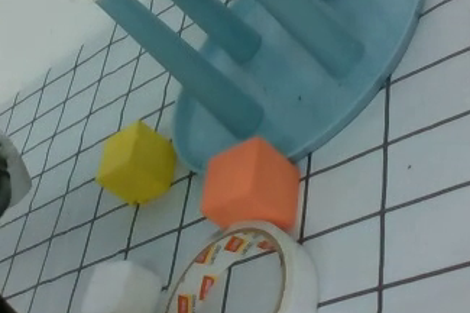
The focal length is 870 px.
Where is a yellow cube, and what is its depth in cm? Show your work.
Location: (138, 160)
Opposite edges: (104, 141), (169, 187)
Apparent span = sqrt((169 - 104)**2 + (187 - 141)**2) = 80 px
Real span ~ 4.6 cm
Distance = focal length * real span / apparent span = 870 * 4.6 / 80 = 50.0 cm
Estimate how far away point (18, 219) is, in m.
0.613
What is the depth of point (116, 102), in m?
0.600
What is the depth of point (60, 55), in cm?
72.0
